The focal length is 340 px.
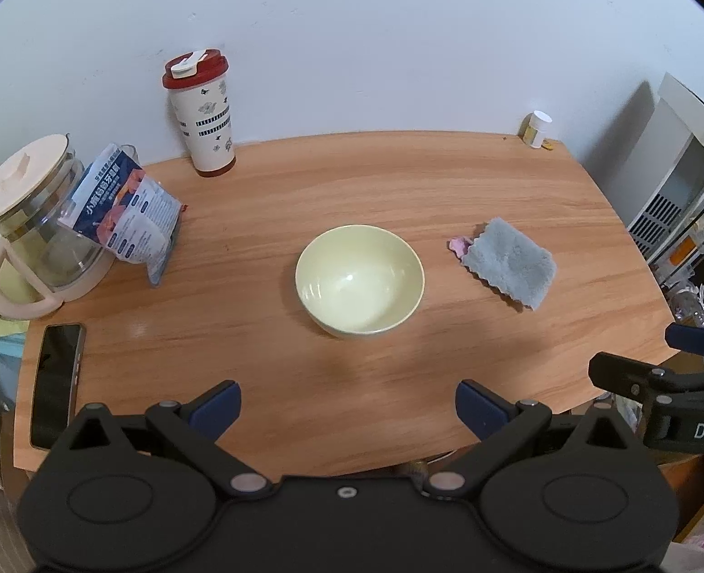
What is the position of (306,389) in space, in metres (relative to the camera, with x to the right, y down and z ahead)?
(-0.045, 0.101, 0.322)

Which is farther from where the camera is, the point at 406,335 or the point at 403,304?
the point at 406,335

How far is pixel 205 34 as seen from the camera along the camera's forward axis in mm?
343

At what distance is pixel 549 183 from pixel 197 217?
58.1 cm

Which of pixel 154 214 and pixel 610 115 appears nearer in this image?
pixel 154 214

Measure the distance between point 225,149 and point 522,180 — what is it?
19.04 inches

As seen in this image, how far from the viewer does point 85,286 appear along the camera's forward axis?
35.6cm

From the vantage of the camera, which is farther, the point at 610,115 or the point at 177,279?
the point at 610,115

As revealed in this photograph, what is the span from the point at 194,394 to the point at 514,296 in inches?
14.52

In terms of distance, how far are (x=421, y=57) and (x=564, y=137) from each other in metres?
0.40

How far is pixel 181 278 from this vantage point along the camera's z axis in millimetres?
384

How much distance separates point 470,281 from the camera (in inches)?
15.59

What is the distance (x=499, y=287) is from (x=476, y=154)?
0.29 m

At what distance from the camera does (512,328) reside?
1.195ft

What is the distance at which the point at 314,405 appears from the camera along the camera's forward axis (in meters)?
0.31

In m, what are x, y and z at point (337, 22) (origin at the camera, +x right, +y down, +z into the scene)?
(-0.019, -0.374, 0.371)

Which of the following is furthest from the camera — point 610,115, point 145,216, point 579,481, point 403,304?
point 610,115

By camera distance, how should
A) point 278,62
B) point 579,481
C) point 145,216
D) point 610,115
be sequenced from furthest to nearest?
point 610,115, point 278,62, point 145,216, point 579,481

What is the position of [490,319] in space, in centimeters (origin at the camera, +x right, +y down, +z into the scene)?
(16.1, 3.7, 36.9)

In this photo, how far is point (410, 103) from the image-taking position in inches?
20.15

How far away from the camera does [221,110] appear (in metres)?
0.40

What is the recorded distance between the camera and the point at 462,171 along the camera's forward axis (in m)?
0.51

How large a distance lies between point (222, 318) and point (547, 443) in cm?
34.7
